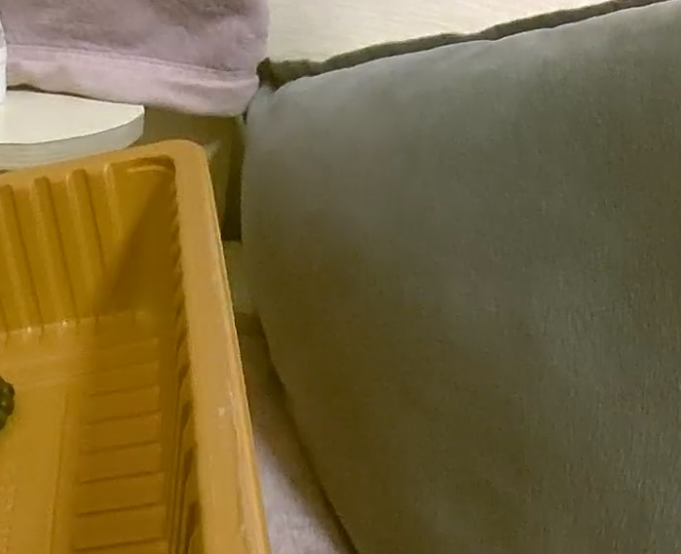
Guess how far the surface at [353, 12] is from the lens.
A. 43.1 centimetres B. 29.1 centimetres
A. 43.1 centimetres

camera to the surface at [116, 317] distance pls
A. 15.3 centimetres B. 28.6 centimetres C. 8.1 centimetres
B. 28.6 centimetres

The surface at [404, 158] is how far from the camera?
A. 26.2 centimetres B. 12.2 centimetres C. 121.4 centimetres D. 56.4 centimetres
A. 26.2 centimetres

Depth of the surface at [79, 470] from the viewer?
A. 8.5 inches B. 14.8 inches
A. 8.5 inches

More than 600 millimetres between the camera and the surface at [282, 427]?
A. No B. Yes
A. No

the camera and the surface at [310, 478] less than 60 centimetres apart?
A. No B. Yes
B. Yes

